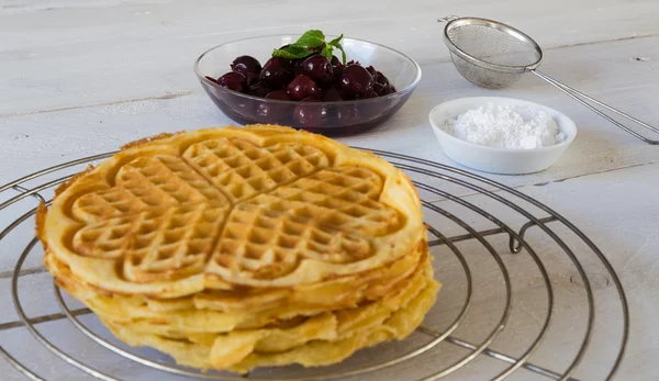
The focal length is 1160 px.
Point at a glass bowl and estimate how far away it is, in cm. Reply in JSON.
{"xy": [309, 110], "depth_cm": 80.0}
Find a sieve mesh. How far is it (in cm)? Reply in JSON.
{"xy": [494, 45], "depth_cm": 99.0}
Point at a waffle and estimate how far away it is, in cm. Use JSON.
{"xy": [242, 247], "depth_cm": 59.2}
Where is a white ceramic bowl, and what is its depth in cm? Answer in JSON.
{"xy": [498, 154], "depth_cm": 77.6}
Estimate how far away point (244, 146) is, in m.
0.70
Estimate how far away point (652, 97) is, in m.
0.93
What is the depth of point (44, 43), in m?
1.01
